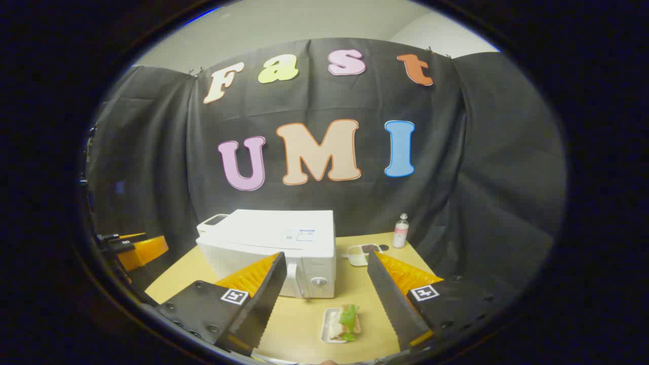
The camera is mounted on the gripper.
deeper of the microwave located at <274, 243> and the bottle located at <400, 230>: The bottle
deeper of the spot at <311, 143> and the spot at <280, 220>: The spot at <311, 143>
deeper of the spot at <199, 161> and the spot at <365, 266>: The spot at <199, 161>
